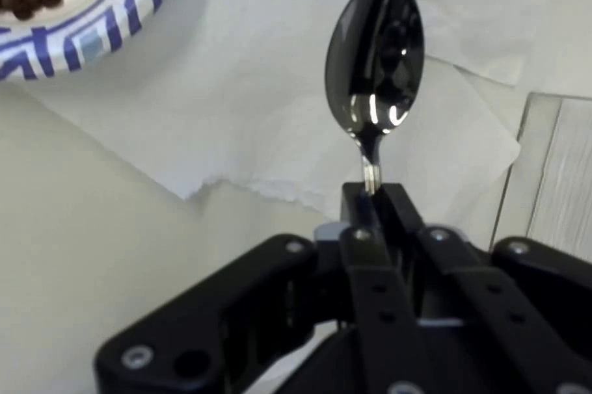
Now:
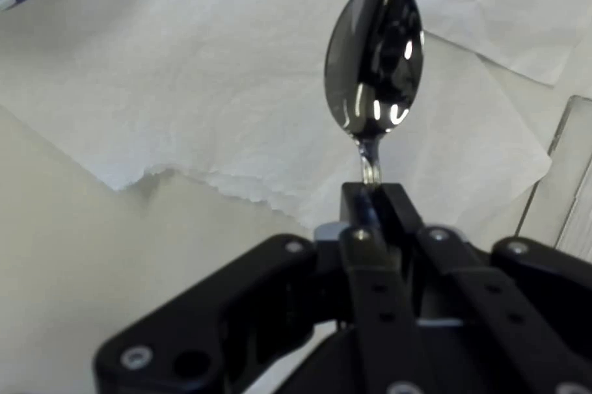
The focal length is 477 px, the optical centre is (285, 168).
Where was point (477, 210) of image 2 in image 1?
[466, 192]
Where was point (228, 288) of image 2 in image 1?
on the gripper
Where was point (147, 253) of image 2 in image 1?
[204, 253]
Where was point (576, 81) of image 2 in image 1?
[532, 80]
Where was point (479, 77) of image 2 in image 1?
[458, 83]
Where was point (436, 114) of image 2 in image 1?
[427, 115]
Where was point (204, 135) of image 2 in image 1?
[247, 148]
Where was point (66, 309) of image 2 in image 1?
[138, 309]
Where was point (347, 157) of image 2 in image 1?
[361, 157]
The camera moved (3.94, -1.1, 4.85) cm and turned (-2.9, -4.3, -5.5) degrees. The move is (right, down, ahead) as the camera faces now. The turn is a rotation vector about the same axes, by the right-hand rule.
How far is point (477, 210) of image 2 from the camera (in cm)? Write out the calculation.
In image 1: (466, 192)
Lens distortion: small
Without the rotation = (466, 192) rotated by (2.9, 4.3, 5.5) degrees = (506, 188)
Parallax in x = 506 - 477 = 29 px
Pixels from centre = 506 - 285 = 221 px
Depth = (focal length * move right - pixels from centre * move ahead) / parallax = (477 * 3.94 - 221 * 4.85) / 29 = (1879.38 - 1071.85) / 29 = 807.53 / 29 = 27.8 cm
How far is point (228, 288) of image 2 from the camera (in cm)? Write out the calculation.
In image 1: it moves with the camera, so can't triangulate
Depth by eye ≈ 10.4 cm
